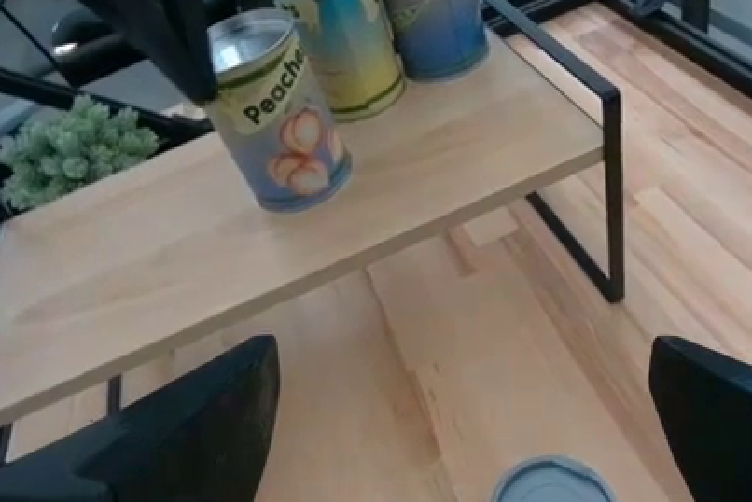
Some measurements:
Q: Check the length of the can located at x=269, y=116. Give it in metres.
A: ~0.113 m
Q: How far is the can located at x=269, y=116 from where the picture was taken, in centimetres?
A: ~32.1 cm
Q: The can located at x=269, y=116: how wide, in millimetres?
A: ~60 mm
